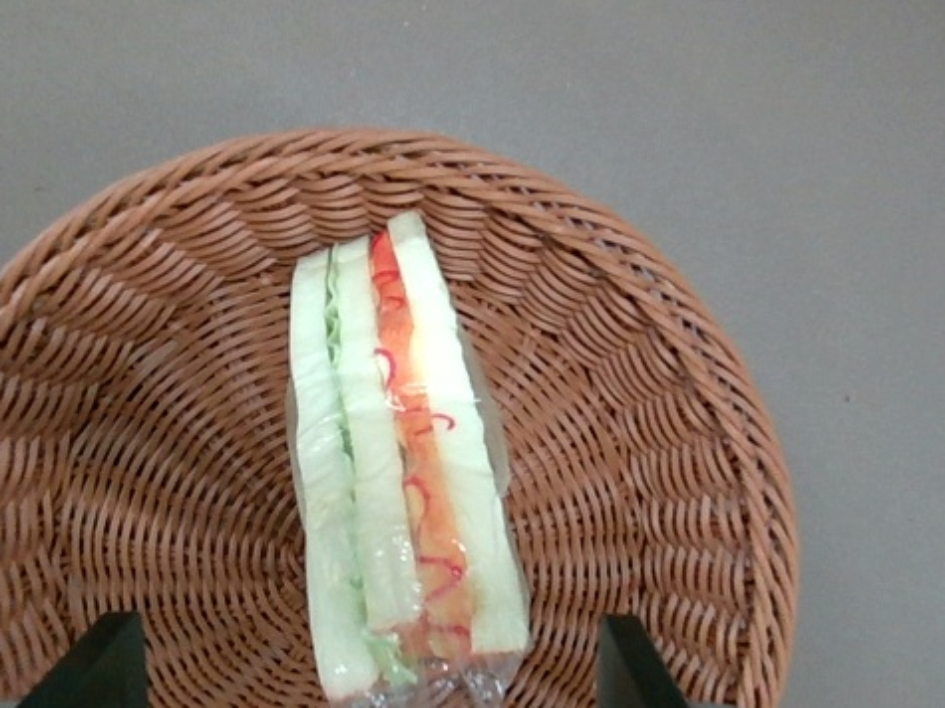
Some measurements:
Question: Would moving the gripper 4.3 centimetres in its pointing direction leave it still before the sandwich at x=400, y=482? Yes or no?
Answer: No.

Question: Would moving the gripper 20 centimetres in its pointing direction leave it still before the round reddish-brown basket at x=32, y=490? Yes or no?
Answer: No.

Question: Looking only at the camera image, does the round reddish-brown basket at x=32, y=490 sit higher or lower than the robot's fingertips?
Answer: Higher.

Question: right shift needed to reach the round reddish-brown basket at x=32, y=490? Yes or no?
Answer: No.

